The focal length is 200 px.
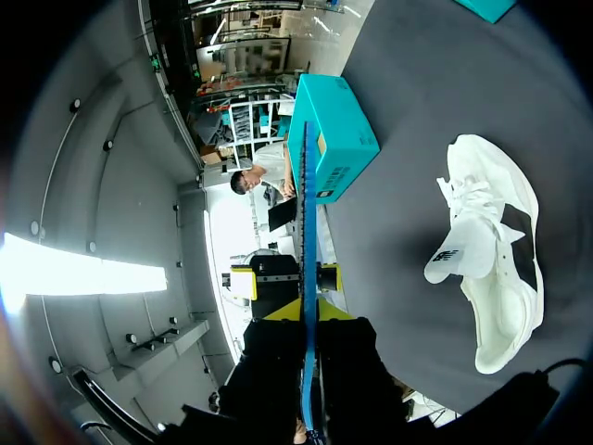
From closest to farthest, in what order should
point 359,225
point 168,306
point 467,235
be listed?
point 467,235
point 359,225
point 168,306

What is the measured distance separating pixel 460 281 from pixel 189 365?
4977 mm

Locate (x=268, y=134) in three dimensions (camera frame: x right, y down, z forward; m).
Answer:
(-0.910, -1.974, 3.722)

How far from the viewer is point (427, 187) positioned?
308 mm

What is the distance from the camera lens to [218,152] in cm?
421.5

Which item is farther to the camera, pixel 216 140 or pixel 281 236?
pixel 216 140

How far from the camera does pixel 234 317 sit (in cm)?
417.0

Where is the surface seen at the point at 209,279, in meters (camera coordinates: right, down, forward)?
(-2.534, 1.283, 4.285)

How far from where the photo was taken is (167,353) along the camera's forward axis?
192.9 cm

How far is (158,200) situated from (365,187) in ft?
15.180

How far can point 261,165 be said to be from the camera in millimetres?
1620

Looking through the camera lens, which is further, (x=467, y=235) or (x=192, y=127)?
(x=192, y=127)

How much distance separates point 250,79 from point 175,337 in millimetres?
5650

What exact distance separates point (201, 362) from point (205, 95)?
19.372 feet

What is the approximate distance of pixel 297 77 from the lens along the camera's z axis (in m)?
2.694

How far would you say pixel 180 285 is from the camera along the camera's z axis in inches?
151.97

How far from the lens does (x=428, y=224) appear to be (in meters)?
0.321

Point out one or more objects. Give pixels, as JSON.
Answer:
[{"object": "white shoe", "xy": [496, 269]}]
